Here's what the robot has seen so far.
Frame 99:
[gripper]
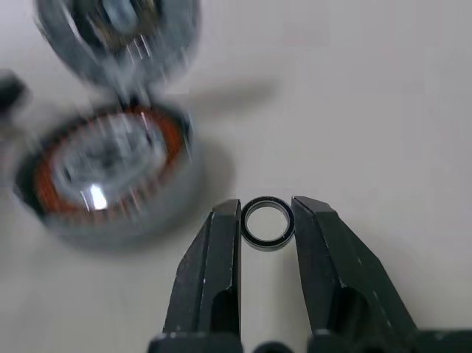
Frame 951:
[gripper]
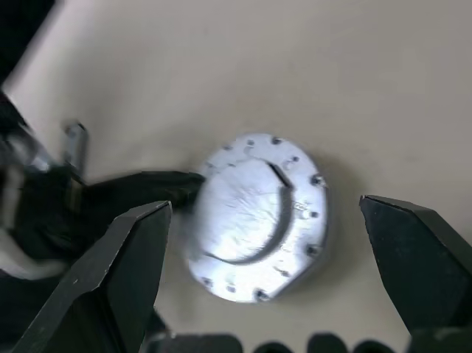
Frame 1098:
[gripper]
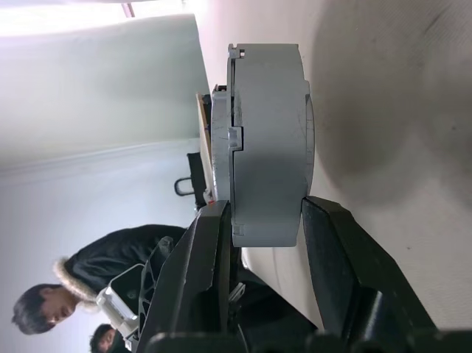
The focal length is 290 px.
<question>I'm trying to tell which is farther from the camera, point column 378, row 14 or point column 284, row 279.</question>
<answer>point column 284, row 279</answer>
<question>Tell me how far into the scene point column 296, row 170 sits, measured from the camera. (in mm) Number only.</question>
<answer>96</answer>
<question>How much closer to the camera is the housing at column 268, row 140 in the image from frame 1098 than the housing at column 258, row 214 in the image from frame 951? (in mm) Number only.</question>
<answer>59</answer>
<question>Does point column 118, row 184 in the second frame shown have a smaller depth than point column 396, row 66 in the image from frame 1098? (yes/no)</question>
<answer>No.</answer>
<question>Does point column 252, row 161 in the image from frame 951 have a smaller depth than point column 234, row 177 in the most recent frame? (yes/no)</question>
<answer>No.</answer>
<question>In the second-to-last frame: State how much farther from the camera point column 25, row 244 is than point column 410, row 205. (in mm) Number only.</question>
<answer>67</answer>
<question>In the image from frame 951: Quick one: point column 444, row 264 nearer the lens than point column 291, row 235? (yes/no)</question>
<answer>Yes.</answer>
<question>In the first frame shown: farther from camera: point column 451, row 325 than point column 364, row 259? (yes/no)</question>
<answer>Yes.</answer>
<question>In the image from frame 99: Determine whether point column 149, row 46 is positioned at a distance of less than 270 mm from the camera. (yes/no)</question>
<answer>Yes.</answer>
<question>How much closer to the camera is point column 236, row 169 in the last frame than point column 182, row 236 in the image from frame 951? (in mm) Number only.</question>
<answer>83</answer>
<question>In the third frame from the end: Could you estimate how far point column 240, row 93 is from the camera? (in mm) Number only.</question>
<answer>213</answer>
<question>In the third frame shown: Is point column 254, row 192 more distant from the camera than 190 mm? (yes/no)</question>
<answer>No.</answer>
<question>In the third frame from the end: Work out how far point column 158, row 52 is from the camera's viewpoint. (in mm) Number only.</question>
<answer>166</answer>
